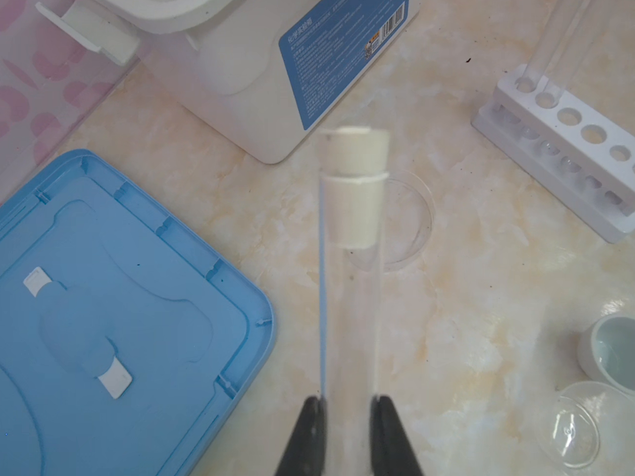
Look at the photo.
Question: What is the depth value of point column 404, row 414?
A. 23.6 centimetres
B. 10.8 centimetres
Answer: A. 23.6 centimetres

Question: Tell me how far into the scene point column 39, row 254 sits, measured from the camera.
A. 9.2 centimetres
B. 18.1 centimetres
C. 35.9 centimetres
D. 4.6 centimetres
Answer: C. 35.9 centimetres

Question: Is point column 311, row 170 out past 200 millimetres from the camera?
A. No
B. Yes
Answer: B. Yes

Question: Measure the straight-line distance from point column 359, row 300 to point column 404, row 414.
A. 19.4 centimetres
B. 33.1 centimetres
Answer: A. 19.4 centimetres

